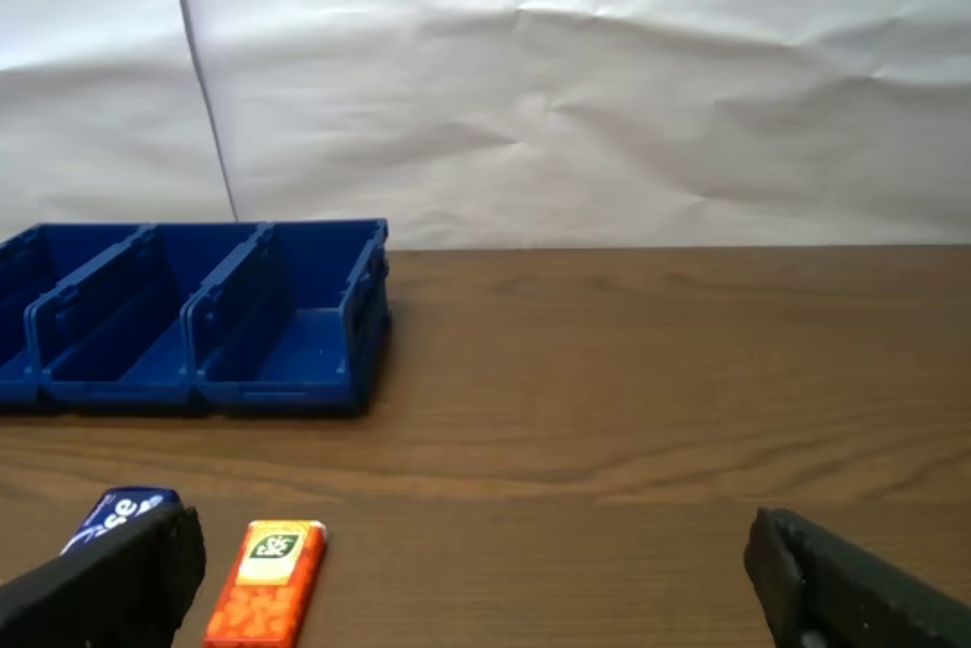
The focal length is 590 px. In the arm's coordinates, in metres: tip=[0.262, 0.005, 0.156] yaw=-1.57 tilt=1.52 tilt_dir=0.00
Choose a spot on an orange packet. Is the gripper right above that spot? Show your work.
Orange packet: at (261, 605)
Going straight down, the gripper lands: below the image
Offset right in the image ≈ -0.102 m
Offset up in the image ≈ 0.085 m
Image right, in the arm's axes = (cos(yaw), sin(yaw)) = (cos(-1.57), sin(-1.57)) = (0.001, -1.000)
Image up, in the arm's axes = (-sin(yaw), cos(yaw)) = (1.000, 0.001)
Move = offset right · image right + offset up · image up = -0.102 · (0.001, -1.000) + 0.085 · (1.000, 0.001) = (0.085, 0.102) m
New position = tip + move = (0.262, 0.005) + (0.085, 0.102) = (0.347, 0.107) m
Distance to move = √(0.085² + 0.102²) = 0.133 m
Lined up (within 0.02 m)? 0.133 ≥ 0.02, so no
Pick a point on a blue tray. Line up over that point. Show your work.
Blue tray: at (225, 314)
Going straight down, the gripper lands: below the image
Offset right in the image ≈ -0.178 m
Offset up in the image ≈ 0.266 m
Image right, in the arm's axes = (cos(yaw), sin(yaw)) = (cos(-1.57), sin(-1.57)) = (0.001, -1.000)
Image up, in the arm's axes = (-sin(yaw), cos(yaw)) = (1.000, 0.001)
Move = offset right · image right + offset up · image up = -0.178 · (0.001, -1.000) + 0.266 · (1.000, 0.001) = (0.266, 0.178) m
New position = tip + move = (0.262, 0.005) + (0.266, 0.178) = (0.528, 0.183) m
Distance to move = √(0.266² + 0.178²) = 0.320 m
Lined up before moving (within 0.02 m)? 0.320 ≥ 0.02, so no
